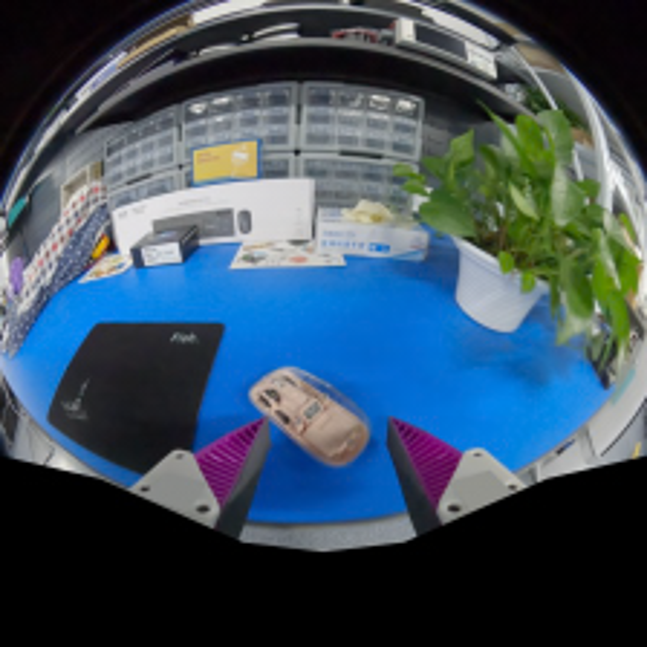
How far off is the spot at [437, 154] from whoever took this picture?
23.1 inches
How far off is the spot at [168, 379] from whoever took this picture?
9.0 inches
How far off is the spot at [137, 281] from whoever took this picture?
15.8 inches
How far off is the spot at [353, 498] from whoever took this picture?
6.1 inches
How far off is the spot at [521, 209] from whoever took this picture?
6.5 inches
How far off is the spot at [249, 417] from whoever took this picture?
8.2 inches
